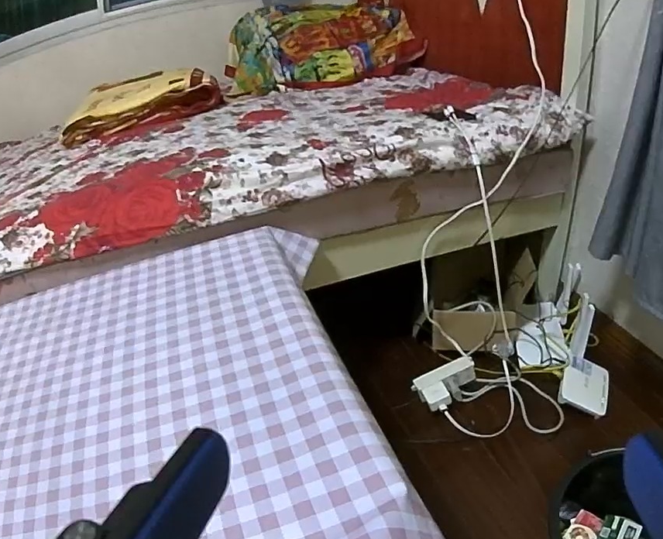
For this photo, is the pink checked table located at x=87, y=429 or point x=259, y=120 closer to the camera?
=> The pink checked table located at x=87, y=429 is nearer.
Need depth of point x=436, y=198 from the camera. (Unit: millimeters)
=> I'd say 891mm.
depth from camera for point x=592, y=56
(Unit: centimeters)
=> I'd say 85.7cm.
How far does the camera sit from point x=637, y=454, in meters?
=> That's 0.085m.
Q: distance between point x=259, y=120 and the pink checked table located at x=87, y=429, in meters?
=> Roughly 0.863m.
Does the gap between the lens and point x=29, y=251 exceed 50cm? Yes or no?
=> Yes
